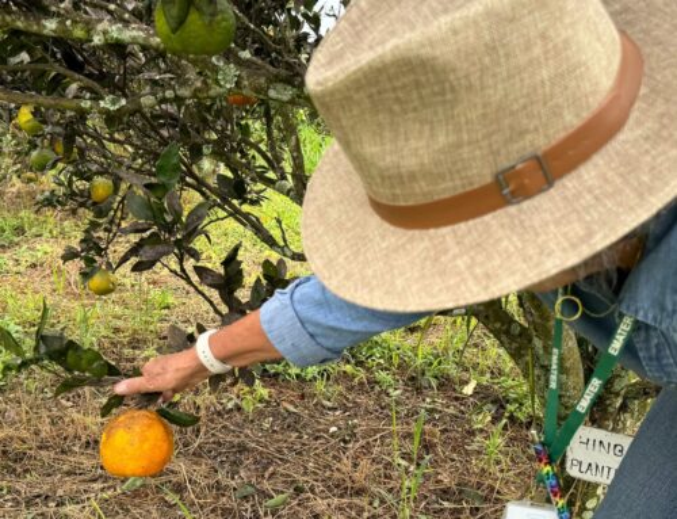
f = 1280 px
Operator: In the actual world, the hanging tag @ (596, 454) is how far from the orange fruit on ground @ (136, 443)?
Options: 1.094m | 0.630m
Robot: 0.630m
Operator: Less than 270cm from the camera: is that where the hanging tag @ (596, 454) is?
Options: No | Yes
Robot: Yes
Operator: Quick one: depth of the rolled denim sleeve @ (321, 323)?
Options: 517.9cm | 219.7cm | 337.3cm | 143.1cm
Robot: 143.1cm
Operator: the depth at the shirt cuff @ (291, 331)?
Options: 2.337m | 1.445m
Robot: 1.445m
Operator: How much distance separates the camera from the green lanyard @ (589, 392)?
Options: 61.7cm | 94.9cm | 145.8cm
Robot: 145.8cm
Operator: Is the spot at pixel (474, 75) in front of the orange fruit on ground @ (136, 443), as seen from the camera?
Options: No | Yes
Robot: Yes
